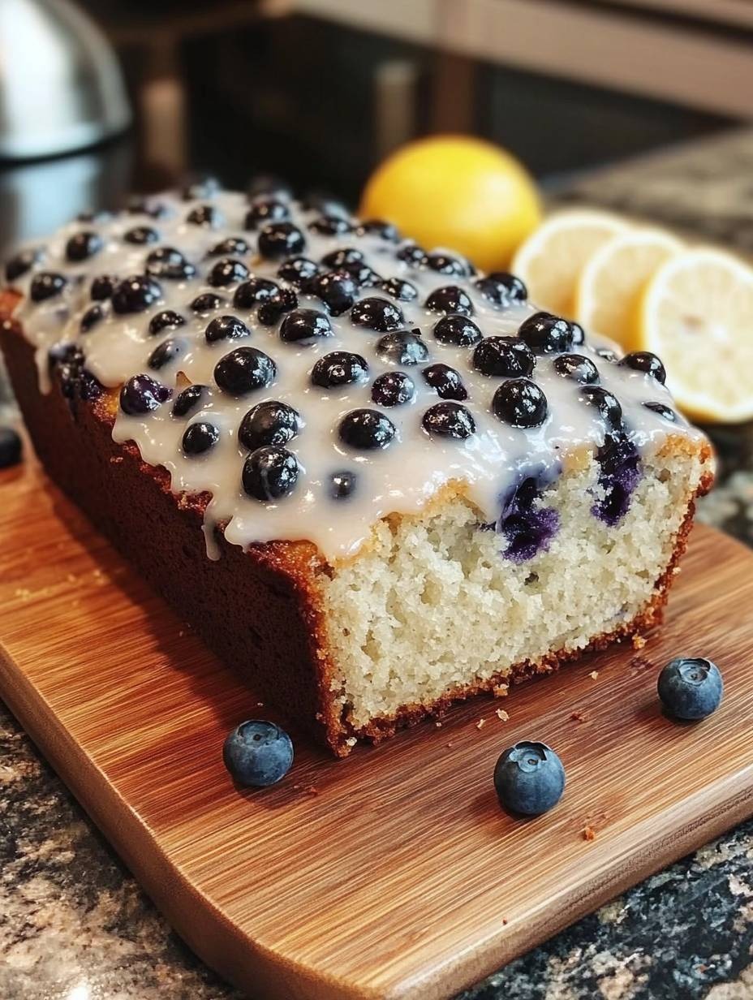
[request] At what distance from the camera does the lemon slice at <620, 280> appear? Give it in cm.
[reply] 58.5 centimeters.
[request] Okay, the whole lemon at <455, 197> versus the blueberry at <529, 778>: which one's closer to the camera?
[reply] The blueberry.
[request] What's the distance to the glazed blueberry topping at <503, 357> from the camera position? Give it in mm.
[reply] 446 millimeters.
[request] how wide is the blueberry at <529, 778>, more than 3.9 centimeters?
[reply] No.
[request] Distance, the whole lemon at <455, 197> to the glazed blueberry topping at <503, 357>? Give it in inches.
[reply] 8.6 inches.
